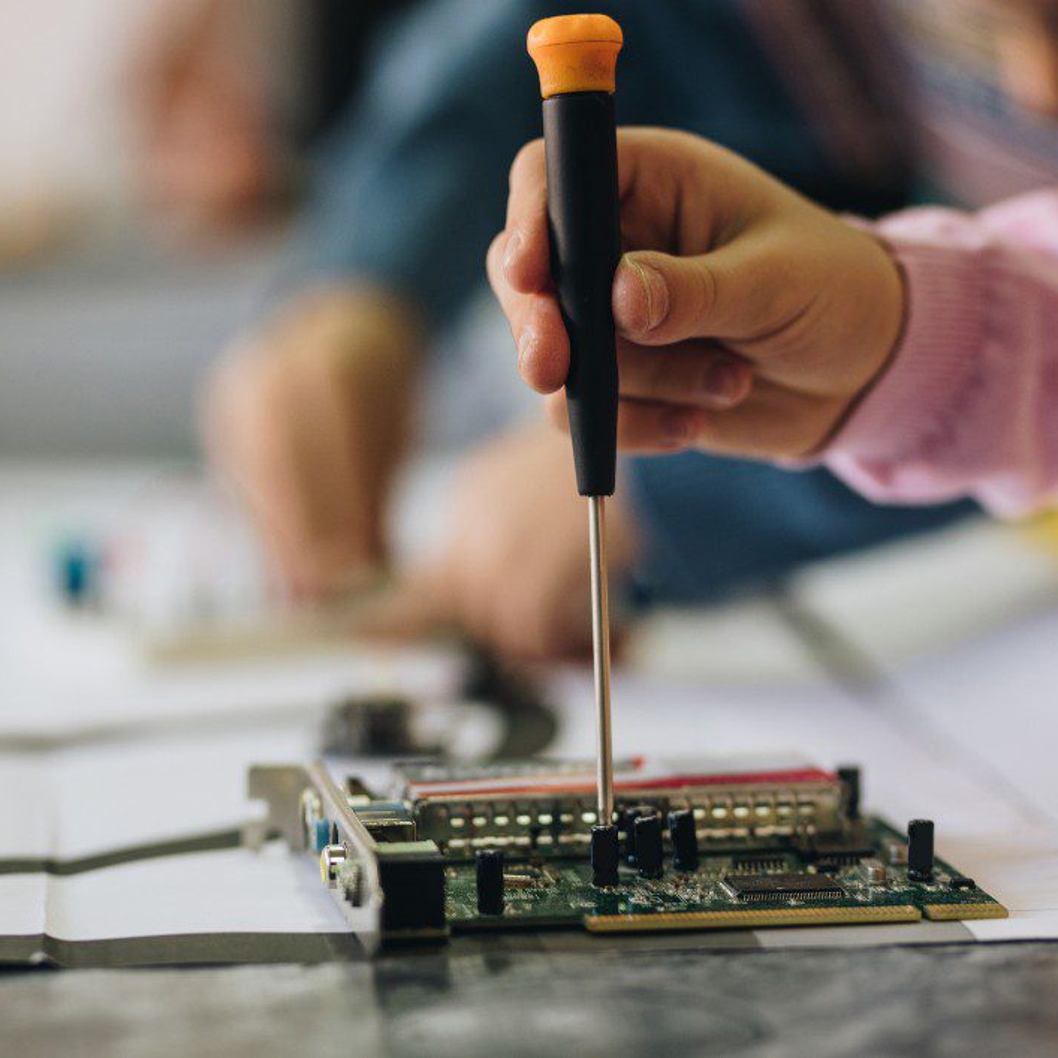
The maximum extent of the screwdriver is roughly 175 millimetres.
